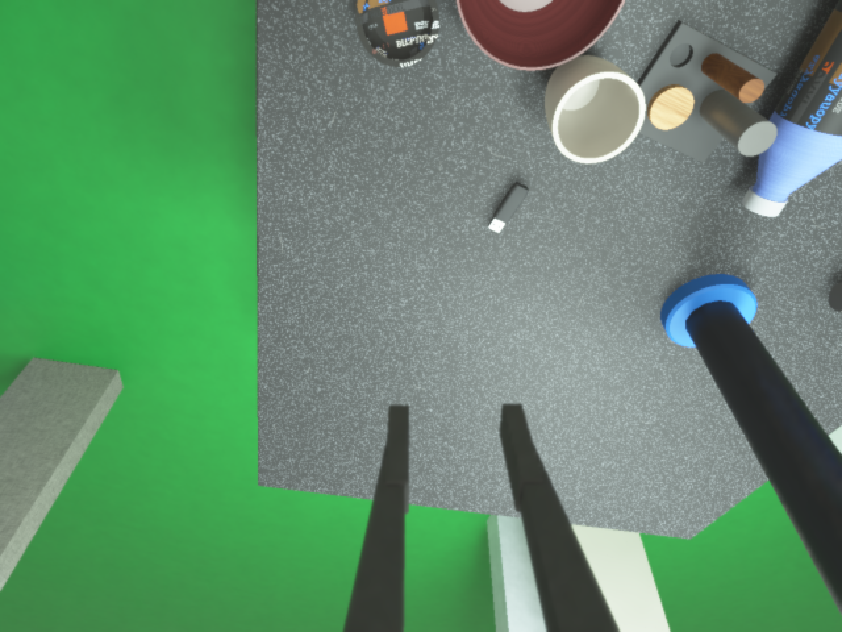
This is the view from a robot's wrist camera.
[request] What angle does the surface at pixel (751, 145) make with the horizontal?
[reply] 0 degrees
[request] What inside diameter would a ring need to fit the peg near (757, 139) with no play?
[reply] 2.4 centimeters
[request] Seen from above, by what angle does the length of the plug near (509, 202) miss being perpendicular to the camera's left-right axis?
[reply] 25 degrees
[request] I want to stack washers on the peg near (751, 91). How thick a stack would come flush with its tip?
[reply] 6.2 centimeters
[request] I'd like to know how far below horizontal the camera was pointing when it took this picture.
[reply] 48 degrees
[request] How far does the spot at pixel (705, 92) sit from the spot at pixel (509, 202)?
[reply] 16.9 centimeters
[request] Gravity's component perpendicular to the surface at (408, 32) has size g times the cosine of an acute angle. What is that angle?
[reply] 0 degrees
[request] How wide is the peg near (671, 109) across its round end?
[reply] 3.2 centimeters
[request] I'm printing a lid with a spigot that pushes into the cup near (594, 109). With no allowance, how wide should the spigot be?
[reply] 5.3 centimeters
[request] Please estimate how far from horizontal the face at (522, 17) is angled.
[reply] 51 degrees
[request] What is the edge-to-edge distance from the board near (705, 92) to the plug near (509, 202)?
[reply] 8.5 centimeters
